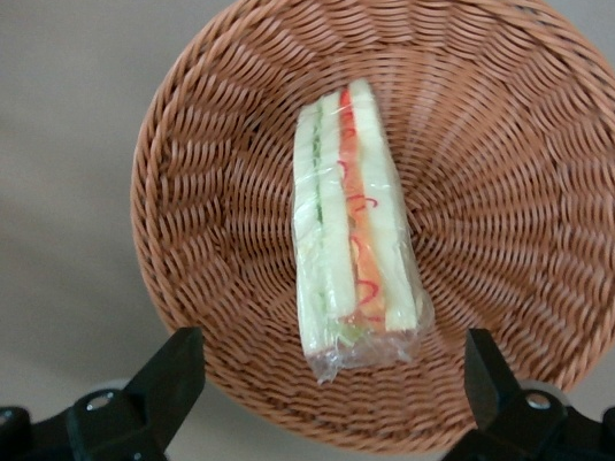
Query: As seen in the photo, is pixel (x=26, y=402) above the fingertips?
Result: No.
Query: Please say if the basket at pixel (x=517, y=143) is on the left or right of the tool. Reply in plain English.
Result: In this image, the basket at pixel (x=517, y=143) sits on the gripper's right.
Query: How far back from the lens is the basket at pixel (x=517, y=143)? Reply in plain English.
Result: The estimated depth of the basket at pixel (x=517, y=143) from the camera is 0.273 meters.
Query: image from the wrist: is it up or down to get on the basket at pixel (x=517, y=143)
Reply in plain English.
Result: Judging by the wrist camera, the tool tip reaches alignment with the basket at pixel (x=517, y=143) by moving up.
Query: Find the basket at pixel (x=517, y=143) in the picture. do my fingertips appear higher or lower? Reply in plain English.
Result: The fingertips are lower in the picture.
